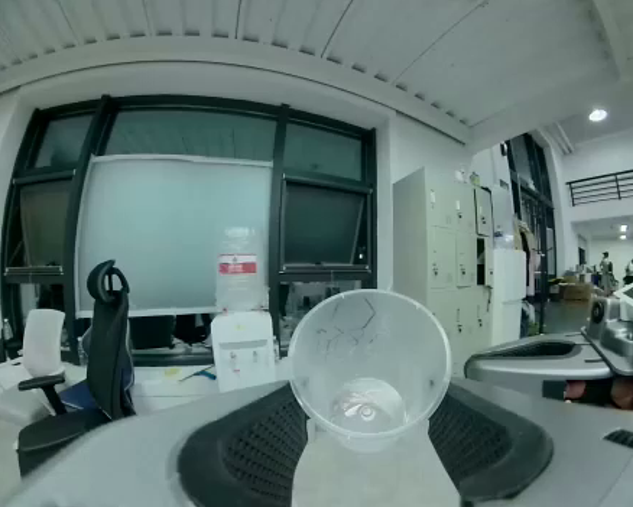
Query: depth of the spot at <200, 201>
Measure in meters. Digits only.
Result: 1.71
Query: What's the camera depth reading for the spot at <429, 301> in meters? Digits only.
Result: 1.33
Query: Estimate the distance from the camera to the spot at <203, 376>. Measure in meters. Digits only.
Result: 1.33
